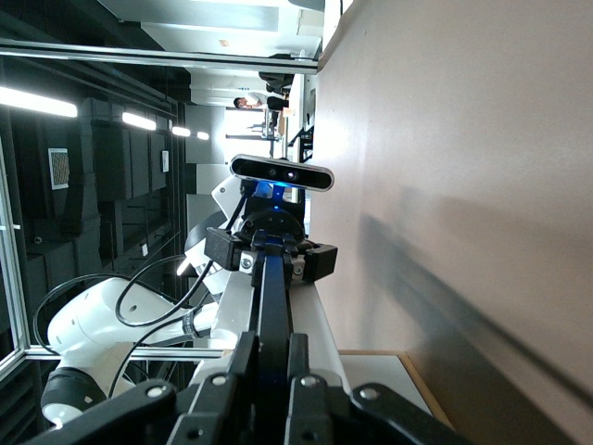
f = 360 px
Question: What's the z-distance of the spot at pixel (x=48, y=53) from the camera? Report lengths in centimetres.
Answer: 118.4

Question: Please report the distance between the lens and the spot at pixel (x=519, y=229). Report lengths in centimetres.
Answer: 23.3

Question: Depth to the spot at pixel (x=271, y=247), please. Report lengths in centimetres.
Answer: 28.1

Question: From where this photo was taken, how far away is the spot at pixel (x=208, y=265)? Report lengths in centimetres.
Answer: 45.3

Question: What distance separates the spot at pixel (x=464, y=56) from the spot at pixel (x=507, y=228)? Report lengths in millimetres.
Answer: 159

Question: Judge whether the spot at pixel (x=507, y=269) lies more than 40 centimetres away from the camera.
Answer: no

